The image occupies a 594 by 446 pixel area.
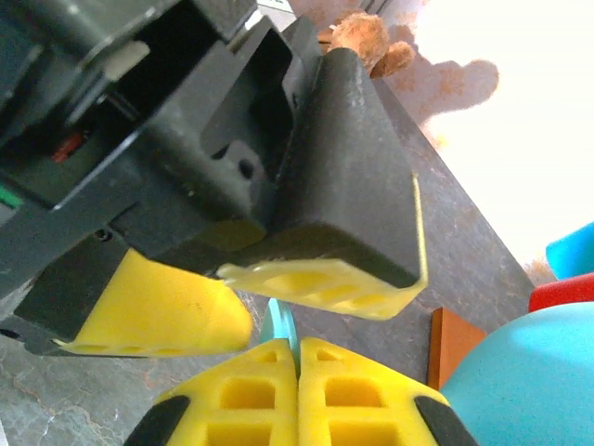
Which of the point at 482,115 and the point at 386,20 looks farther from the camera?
the point at 386,20

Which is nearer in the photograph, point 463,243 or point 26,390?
point 26,390

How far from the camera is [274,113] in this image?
6.7 centimetres

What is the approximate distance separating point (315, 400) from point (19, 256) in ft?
0.179

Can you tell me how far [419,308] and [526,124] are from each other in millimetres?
364

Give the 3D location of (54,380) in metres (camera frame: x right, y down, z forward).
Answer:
(-0.175, 0.114, 0.255)

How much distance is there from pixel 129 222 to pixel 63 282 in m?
0.066

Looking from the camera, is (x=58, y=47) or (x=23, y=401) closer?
(x=58, y=47)

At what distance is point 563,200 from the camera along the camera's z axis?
1.894 feet

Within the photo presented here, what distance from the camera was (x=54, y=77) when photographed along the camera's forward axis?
4.1 cm

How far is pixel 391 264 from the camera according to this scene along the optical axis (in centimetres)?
6.2

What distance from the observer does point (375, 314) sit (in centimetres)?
9.3

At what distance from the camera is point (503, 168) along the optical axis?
2.065 ft

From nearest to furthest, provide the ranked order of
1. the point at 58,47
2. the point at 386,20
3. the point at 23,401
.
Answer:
the point at 58,47 → the point at 23,401 → the point at 386,20

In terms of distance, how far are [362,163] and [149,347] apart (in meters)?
0.089

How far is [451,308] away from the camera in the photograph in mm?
498

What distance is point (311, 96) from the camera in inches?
3.01

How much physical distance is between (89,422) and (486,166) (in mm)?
668

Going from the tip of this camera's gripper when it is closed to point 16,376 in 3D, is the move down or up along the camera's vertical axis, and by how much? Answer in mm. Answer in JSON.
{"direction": "down", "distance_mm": 72}

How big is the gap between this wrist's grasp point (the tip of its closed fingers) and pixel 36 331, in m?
0.070

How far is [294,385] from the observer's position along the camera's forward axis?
0.068 m

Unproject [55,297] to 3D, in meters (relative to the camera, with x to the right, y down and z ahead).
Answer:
(-0.067, 0.021, 0.098)

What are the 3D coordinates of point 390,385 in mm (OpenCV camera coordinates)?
(17, 31, 67)

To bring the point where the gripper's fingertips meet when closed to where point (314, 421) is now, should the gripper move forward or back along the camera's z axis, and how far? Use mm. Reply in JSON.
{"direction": "back", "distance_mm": 36}

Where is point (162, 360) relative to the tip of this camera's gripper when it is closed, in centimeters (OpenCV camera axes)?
(-11.3, 8.0, 20.1)

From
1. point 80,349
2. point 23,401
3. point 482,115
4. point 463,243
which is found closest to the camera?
point 80,349

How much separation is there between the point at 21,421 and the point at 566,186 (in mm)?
716
